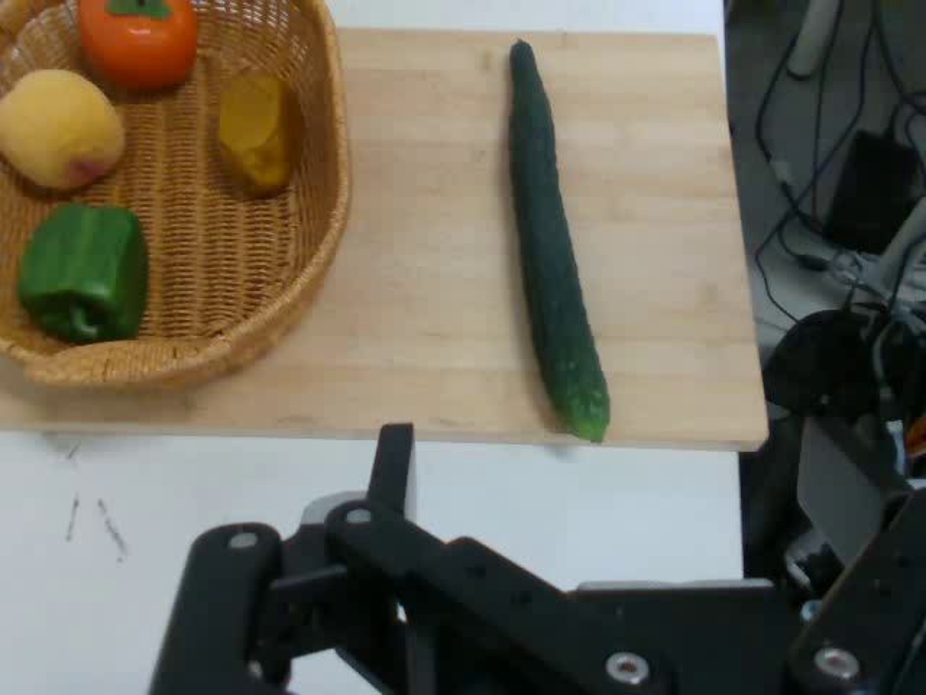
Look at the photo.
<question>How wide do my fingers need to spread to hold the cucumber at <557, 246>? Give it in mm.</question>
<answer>Roughly 38 millimeters</answer>
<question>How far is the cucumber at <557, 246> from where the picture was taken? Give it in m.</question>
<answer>Roughly 0.593 meters</answer>
